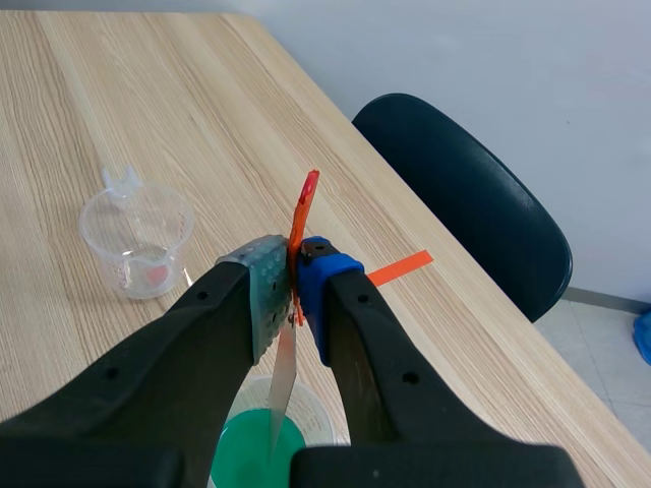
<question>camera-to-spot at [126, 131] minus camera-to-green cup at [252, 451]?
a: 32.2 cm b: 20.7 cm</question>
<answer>b</answer>
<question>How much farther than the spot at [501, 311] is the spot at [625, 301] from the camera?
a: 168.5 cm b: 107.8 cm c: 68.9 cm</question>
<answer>b</answer>
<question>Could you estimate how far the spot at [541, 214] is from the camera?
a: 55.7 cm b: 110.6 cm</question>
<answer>a</answer>
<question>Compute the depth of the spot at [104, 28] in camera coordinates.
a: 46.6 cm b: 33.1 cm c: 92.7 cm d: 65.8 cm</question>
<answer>d</answer>
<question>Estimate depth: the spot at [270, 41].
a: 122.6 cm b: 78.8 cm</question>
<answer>b</answer>
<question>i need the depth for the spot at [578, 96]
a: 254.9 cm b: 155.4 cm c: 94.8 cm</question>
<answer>c</answer>
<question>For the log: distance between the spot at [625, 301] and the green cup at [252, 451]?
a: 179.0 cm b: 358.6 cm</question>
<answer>a</answer>
